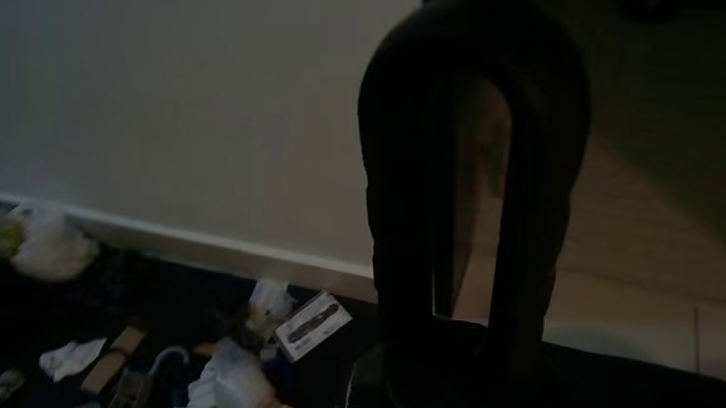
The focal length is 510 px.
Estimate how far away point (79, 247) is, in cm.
93.9
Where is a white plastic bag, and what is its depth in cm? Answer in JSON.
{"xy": [54, 253], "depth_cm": 90.1}
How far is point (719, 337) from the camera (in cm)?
81.1
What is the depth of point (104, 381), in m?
0.814
